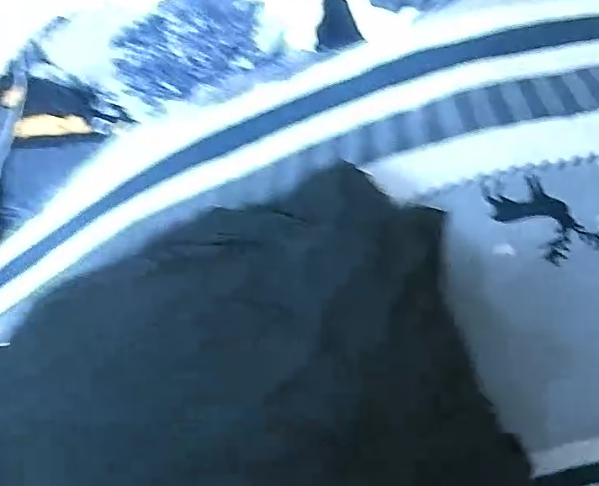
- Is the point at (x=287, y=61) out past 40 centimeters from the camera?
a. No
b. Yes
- b.
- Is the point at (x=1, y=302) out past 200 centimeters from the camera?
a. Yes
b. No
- b.
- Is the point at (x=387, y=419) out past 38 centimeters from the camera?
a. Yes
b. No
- b.
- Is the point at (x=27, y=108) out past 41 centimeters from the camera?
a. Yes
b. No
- a.
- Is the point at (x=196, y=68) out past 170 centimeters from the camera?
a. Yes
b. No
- b.
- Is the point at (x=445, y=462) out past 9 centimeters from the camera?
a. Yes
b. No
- a.
